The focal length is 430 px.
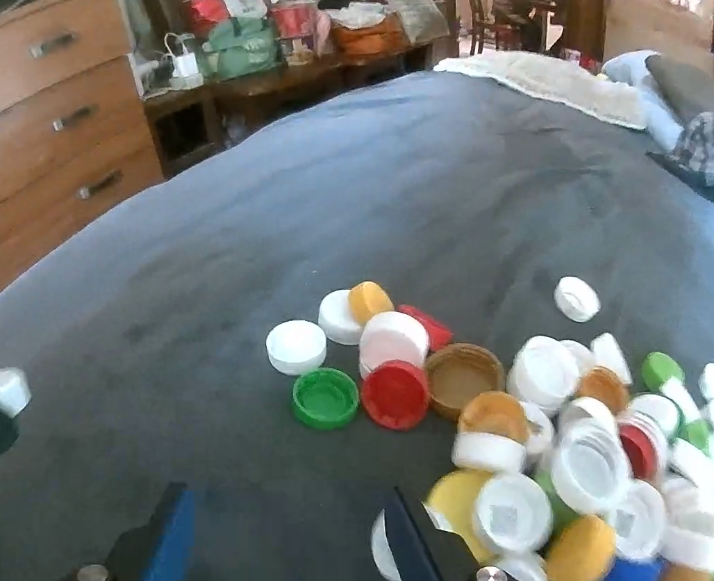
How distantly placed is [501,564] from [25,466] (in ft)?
0.726

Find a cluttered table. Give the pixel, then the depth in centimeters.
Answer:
[294,41], 119.0 centimeters

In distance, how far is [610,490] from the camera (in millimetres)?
123

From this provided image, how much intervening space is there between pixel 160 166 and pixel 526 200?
35.63 inches

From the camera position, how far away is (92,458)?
16.1 cm

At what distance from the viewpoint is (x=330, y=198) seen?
0.336m

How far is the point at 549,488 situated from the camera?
0.134 meters

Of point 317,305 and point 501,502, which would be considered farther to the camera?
point 317,305

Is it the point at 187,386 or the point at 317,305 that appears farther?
the point at 317,305

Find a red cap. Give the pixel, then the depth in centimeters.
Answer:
(395, 393), 17.9 centimeters

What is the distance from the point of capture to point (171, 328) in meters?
0.227

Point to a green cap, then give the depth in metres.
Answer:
[326,397], 0.188 metres

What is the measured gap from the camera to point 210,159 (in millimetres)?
413

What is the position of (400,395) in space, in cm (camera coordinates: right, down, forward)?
(1.9, 4.4, 17.8)

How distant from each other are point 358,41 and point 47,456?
148.7 cm

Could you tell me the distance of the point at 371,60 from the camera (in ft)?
4.279

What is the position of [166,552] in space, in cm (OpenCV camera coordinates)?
(-4.1, 5.6, 7.3)

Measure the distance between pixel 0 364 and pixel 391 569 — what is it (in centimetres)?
26.6

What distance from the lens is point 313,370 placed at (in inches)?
7.58

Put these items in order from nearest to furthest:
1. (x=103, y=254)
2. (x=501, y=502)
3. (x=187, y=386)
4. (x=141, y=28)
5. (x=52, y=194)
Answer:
(x=501, y=502)
(x=187, y=386)
(x=103, y=254)
(x=52, y=194)
(x=141, y=28)
